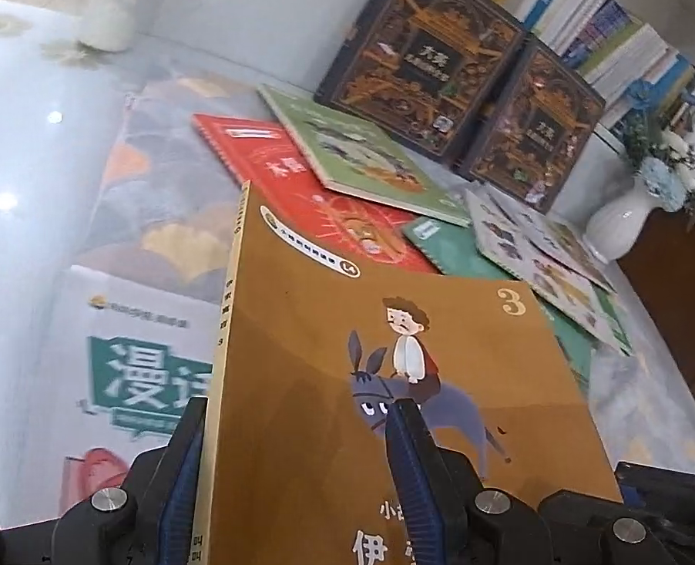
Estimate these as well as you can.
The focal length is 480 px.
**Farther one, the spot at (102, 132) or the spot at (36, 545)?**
The spot at (102, 132) lies farther out.

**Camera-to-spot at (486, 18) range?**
The spot at (486, 18) sits about 51.3 cm away.

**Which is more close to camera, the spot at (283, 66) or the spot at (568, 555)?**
The nearer one is the spot at (568, 555).

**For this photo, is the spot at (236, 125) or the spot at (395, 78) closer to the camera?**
the spot at (236, 125)

